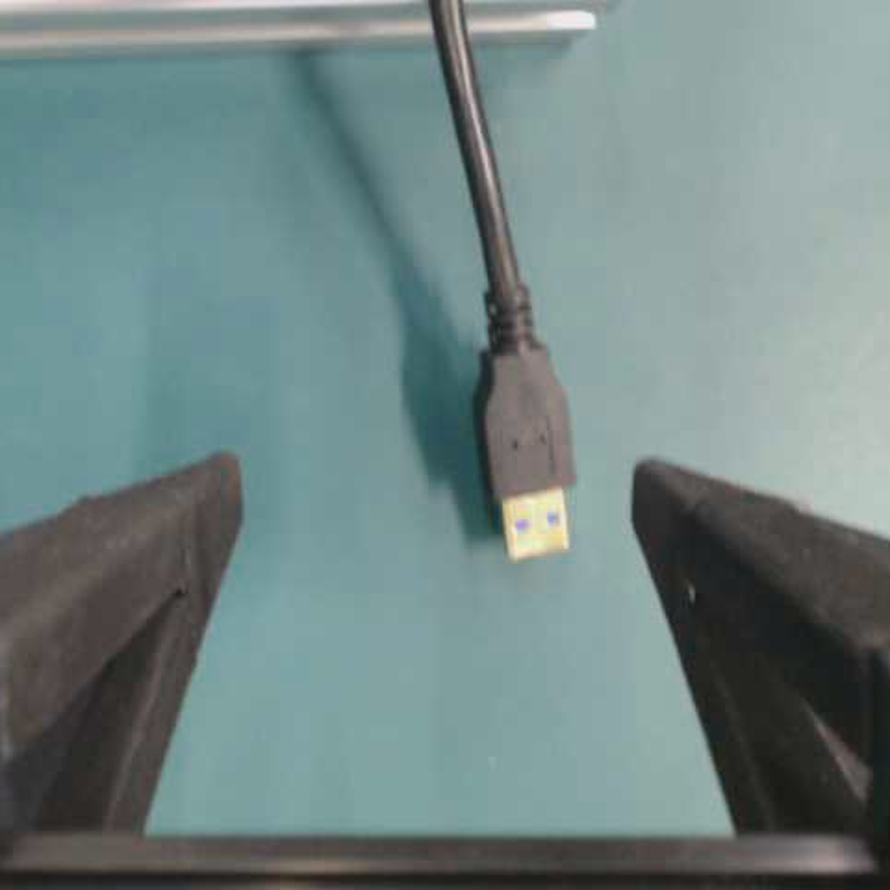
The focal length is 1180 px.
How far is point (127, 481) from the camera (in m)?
0.22
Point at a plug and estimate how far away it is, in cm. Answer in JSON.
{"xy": [521, 397], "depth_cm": 20.9}
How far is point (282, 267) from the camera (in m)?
0.22
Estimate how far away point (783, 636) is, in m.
0.11
